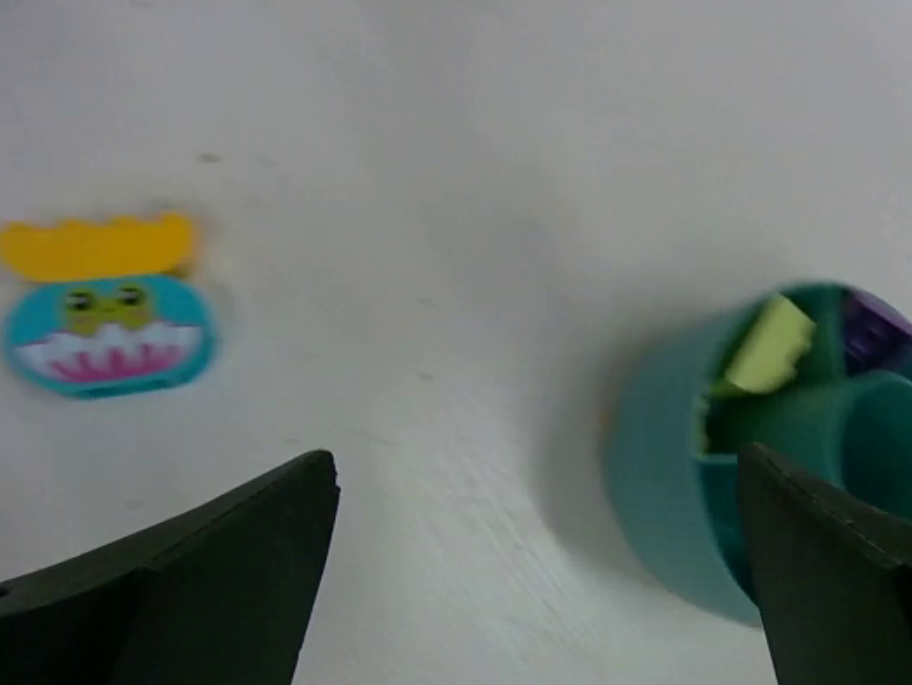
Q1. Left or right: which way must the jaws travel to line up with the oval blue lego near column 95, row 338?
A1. left

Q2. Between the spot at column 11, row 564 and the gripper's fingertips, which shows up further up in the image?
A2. the gripper's fingertips

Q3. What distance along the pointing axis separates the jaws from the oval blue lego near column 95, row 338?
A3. 3.2 inches

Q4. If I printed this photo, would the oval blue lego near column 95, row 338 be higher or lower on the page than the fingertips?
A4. higher

